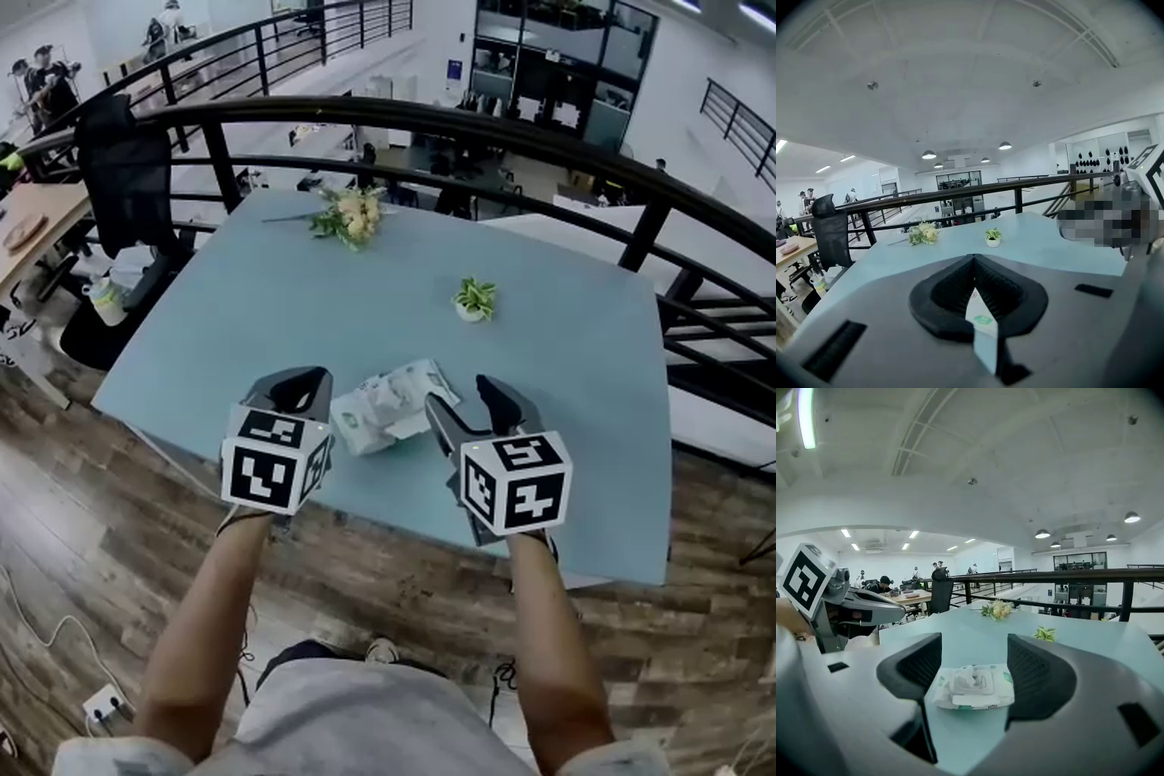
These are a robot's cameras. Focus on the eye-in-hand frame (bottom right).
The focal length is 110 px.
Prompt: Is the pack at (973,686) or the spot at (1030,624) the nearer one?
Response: the pack at (973,686)

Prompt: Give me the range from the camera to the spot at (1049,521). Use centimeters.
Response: around 399.9 centimeters

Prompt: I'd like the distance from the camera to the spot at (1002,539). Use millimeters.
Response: around 4116 millimeters

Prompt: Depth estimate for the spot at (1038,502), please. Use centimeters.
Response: around 301.0 centimeters

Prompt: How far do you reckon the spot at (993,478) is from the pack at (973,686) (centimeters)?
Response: around 359.2 centimeters

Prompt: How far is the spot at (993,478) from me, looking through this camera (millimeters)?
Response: around 2286 millimeters

